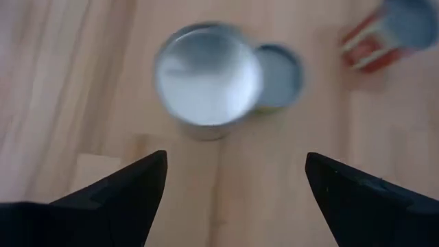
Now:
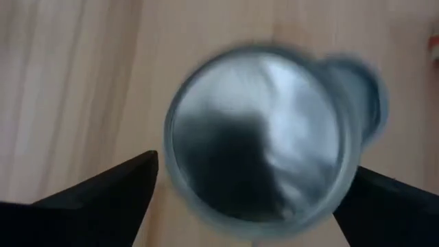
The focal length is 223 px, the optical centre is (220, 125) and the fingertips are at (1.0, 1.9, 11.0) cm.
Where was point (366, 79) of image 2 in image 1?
[288, 58]
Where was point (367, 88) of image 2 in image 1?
[290, 66]
